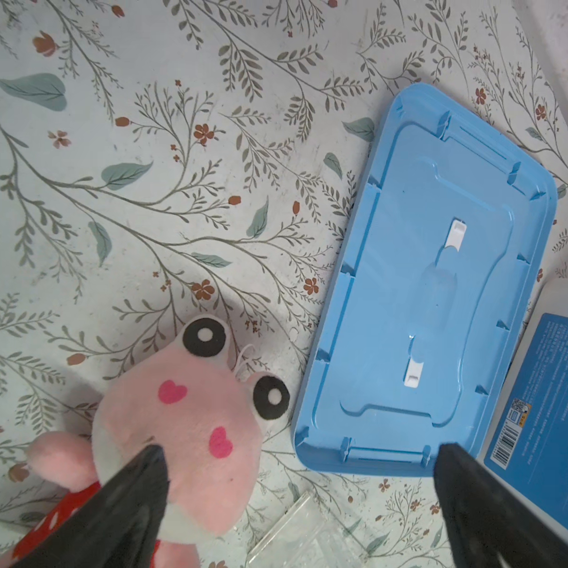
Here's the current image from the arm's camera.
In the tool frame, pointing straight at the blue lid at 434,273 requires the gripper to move down.
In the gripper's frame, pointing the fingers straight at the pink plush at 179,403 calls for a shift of 70 millimetres to the left and 51 millimetres down.
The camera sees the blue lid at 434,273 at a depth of 319 millimetres.
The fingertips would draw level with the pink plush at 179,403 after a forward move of 72 millimetres.
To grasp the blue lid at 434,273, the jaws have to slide right.
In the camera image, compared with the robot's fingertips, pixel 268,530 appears lower.
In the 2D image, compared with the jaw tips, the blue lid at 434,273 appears higher.
